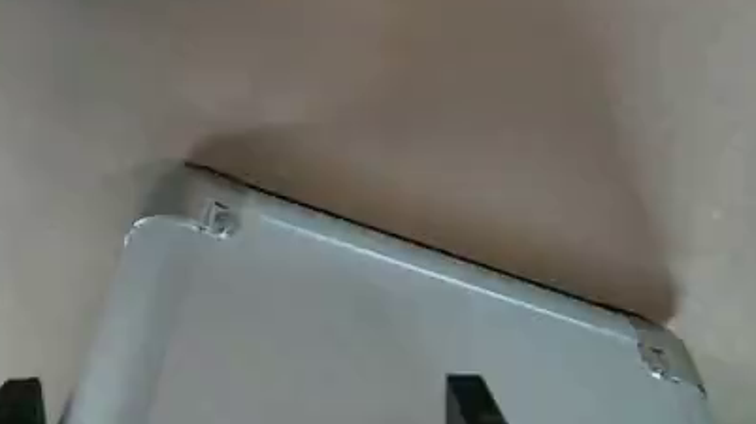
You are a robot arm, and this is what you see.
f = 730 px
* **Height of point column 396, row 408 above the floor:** 5.6 centimeters
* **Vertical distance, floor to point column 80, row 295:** 0.0 centimeters
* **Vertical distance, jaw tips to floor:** 5.5 centimeters
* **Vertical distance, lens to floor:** 13.6 centimeters
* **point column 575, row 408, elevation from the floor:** 4.2 centimeters
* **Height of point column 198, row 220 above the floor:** 2.4 centimeters
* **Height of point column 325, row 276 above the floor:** 2.8 centimeters
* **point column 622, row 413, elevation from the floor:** 3.9 centimeters
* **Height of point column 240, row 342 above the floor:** 5.2 centimeters
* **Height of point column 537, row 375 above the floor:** 3.6 centimeters
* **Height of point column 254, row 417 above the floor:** 6.7 centimeters
